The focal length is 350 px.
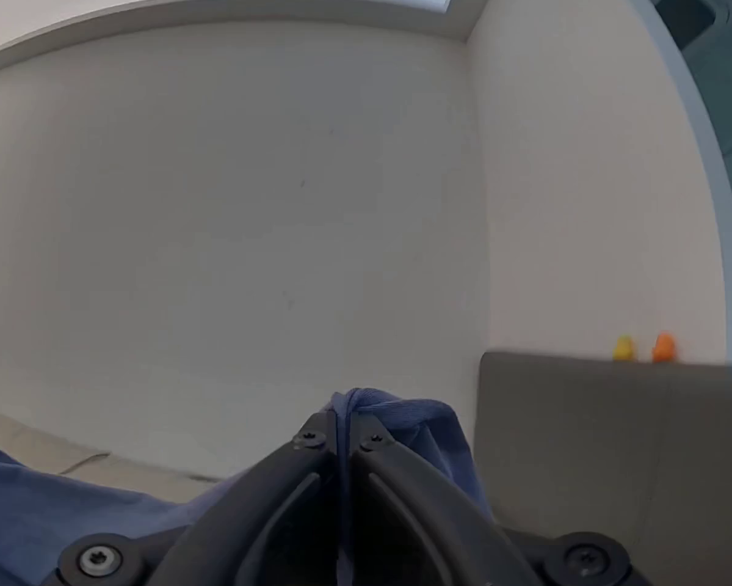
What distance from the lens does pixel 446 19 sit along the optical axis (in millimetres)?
1144

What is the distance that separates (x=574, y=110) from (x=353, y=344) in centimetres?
90.5

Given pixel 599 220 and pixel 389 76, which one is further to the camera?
pixel 389 76

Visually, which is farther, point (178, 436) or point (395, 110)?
point (395, 110)

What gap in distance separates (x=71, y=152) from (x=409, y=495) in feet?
5.32

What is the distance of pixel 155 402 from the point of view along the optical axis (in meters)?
0.97

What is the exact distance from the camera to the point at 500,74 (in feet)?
3.30

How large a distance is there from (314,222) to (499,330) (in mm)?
691

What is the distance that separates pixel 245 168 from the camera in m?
1.08

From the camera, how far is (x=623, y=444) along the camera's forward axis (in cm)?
44.3

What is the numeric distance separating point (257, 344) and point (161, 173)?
70.0cm

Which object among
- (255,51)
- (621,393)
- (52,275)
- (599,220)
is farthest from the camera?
(255,51)

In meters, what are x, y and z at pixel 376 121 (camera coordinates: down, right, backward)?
(-0.625, 0.045, -1.171)

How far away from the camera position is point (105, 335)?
3.146 ft

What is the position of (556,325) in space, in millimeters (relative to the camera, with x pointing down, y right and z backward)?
(85, 466, -769)

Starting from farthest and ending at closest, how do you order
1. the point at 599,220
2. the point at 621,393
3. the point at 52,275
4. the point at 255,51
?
the point at 255,51
the point at 52,275
the point at 599,220
the point at 621,393

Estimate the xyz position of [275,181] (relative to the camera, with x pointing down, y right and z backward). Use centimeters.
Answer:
(-37.2, -30.4, -109.5)

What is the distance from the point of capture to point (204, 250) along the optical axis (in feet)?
3.41

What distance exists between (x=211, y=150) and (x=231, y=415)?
2.974 feet

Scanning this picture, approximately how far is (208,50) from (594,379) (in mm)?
1687

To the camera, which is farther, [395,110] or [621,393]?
[395,110]

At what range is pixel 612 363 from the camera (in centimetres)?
52.6

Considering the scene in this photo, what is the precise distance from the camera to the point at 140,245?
3.296 feet
